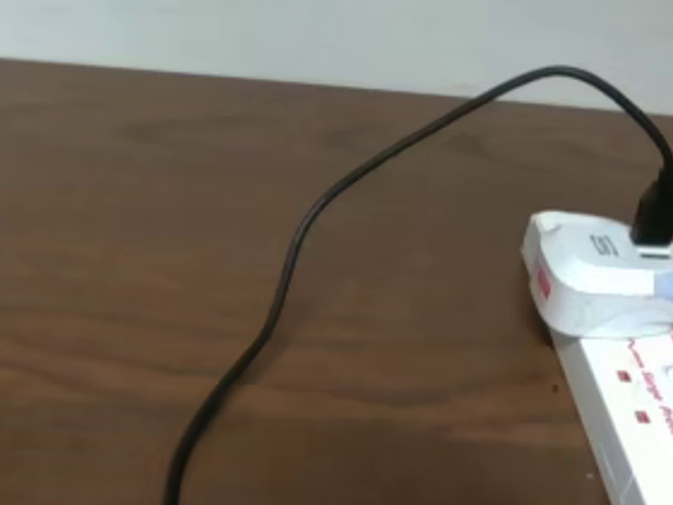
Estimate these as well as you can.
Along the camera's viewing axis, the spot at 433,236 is 18 in out.
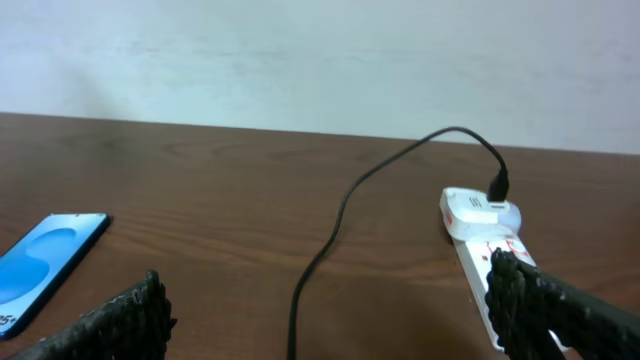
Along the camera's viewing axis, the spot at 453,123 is 23 in out.
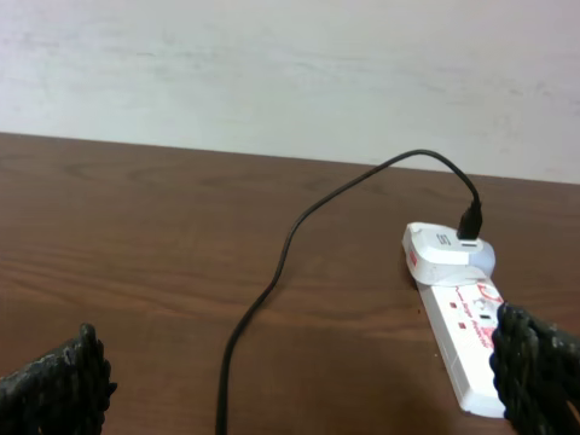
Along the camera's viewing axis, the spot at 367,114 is 23 in out.
